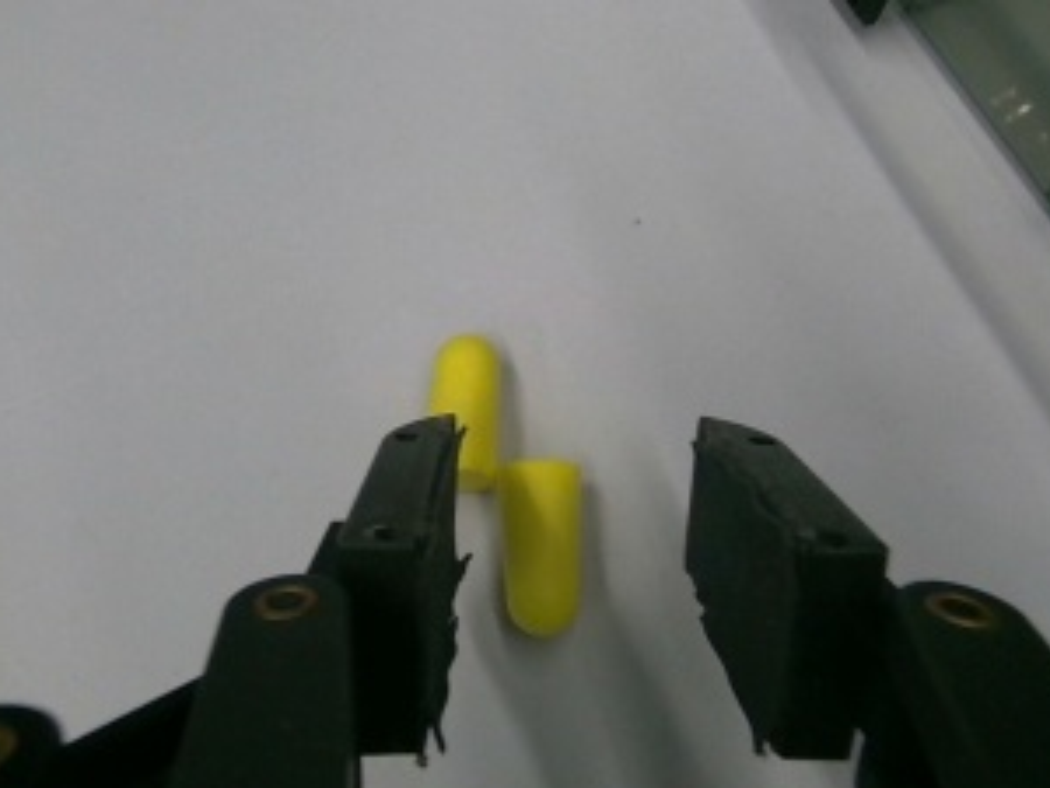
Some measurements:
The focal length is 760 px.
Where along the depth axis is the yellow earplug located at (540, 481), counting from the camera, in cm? Its depth is about 11.0 cm.
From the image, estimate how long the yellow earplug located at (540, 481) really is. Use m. Looks like 0.025 m.
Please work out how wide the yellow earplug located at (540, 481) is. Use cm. roughly 1.1 cm
